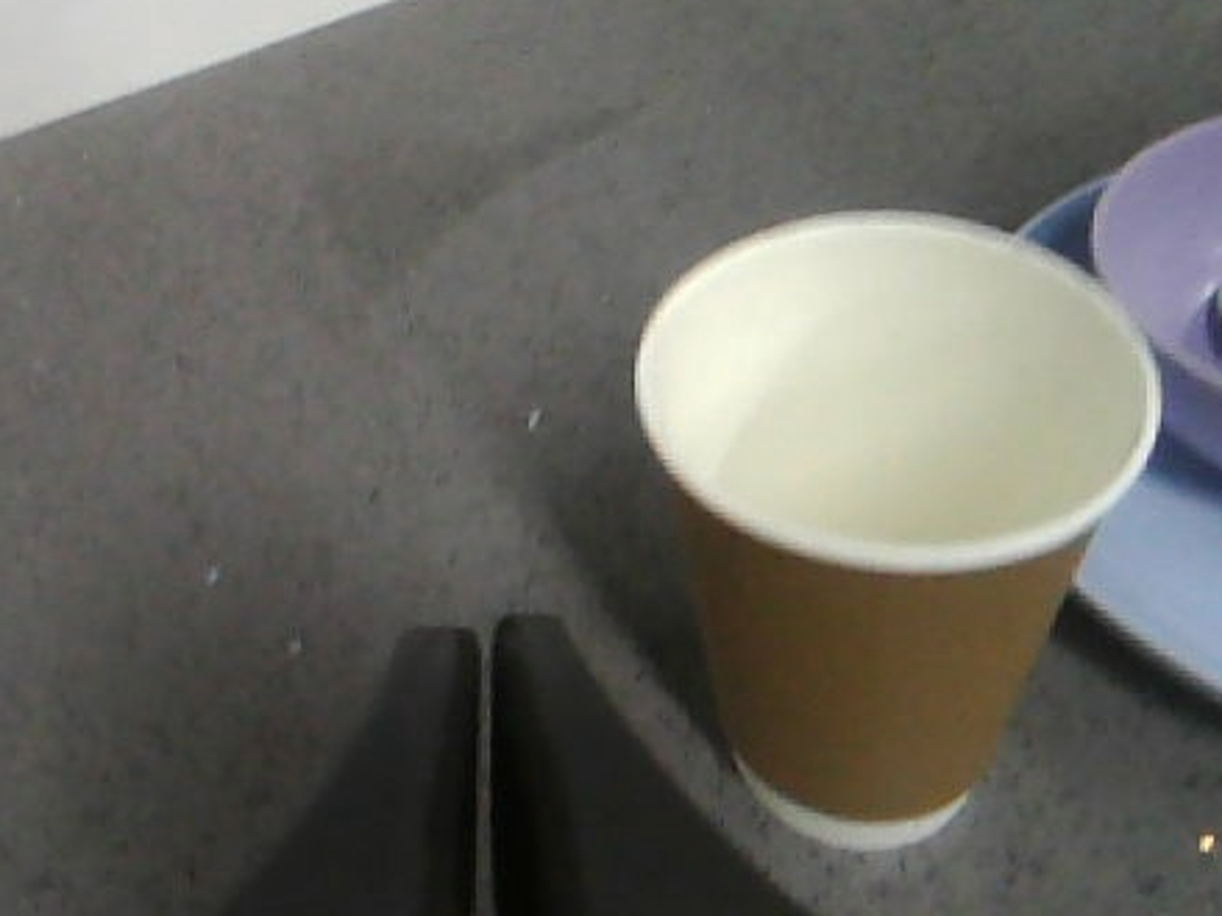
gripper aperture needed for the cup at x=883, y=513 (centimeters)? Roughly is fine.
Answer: It's about 8 cm across.
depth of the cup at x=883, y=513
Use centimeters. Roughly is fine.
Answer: Maybe 29 cm.
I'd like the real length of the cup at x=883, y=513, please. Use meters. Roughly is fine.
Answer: Probably 0.12 m.
